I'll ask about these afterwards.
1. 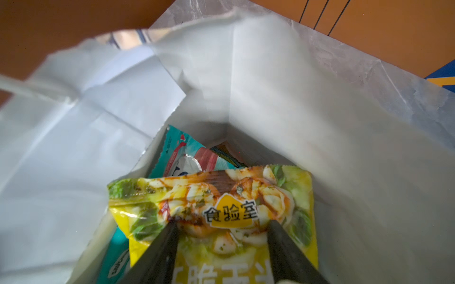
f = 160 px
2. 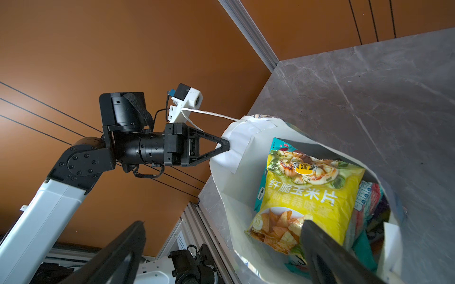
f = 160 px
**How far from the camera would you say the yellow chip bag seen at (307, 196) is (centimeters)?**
About 21.8 cm.

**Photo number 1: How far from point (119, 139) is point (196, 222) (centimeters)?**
About 6.2 cm.

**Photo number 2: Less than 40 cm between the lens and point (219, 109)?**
No.

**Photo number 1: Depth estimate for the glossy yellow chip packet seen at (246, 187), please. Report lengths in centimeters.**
About 9.4 cm.

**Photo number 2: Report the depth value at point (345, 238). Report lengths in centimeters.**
About 20.0 cm.

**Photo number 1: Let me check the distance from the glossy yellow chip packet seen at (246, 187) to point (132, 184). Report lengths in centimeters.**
About 6.5 cm.

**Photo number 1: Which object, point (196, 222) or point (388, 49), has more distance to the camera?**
Point (388, 49).

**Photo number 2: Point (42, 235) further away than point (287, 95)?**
No.

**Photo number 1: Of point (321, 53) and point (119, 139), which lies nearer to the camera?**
Point (119, 139).

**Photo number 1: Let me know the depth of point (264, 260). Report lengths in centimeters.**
About 8.6 cm.

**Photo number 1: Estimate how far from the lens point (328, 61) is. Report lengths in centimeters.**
About 35.5 cm.

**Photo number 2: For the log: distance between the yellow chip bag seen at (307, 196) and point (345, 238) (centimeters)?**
About 6.0 cm.

